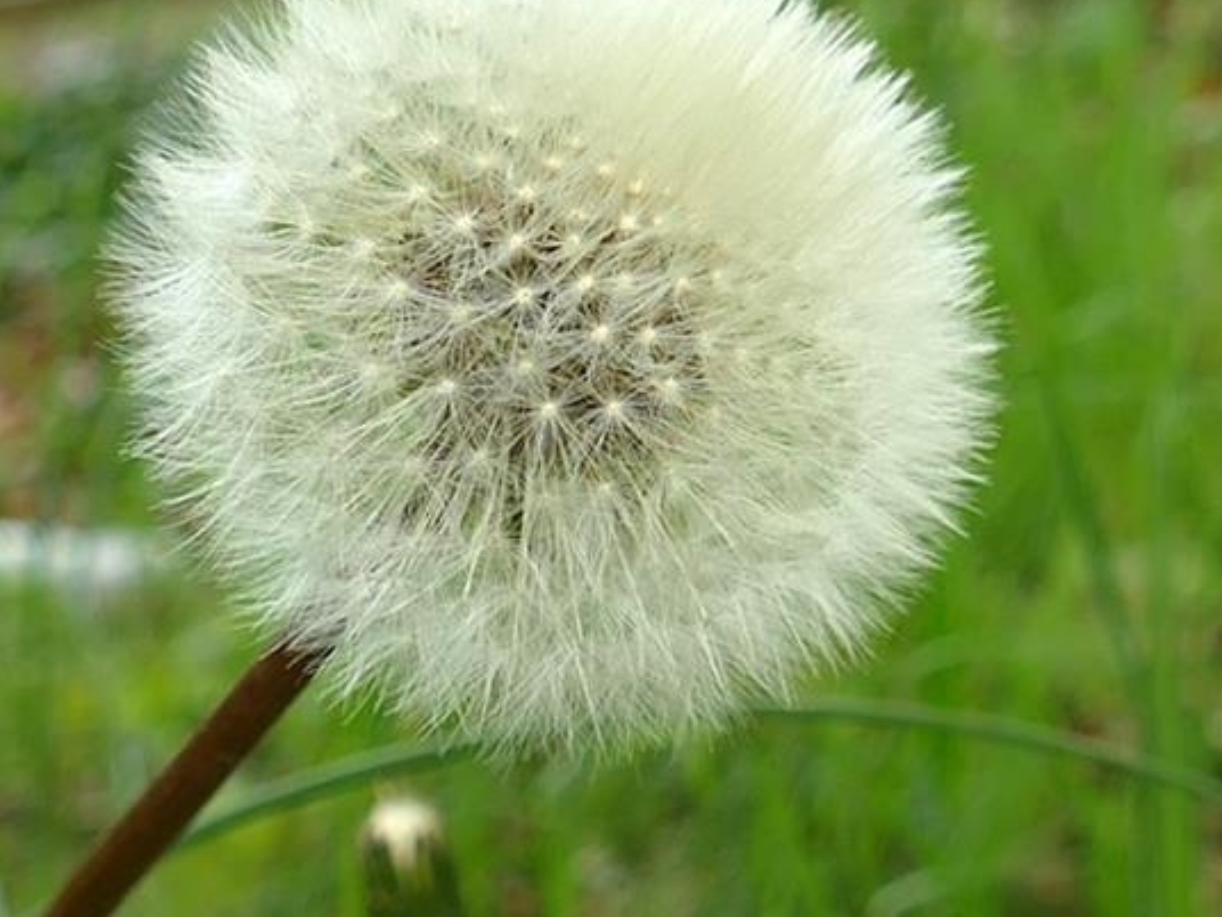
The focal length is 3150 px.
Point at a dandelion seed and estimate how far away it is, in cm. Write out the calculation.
Pixel: (523, 443)
Edge pixels: (188, 94), (926, 560)
Apparent size = √((926 − 188)² + (560 − 94)²) = 873 px
True size ≈ 5.1 cm
Depth = focal length × true size / apparent size = 3150 × 5.1 / 873 = 18.4 cm
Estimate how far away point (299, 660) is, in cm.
17.7
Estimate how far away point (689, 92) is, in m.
0.183
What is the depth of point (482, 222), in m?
0.185
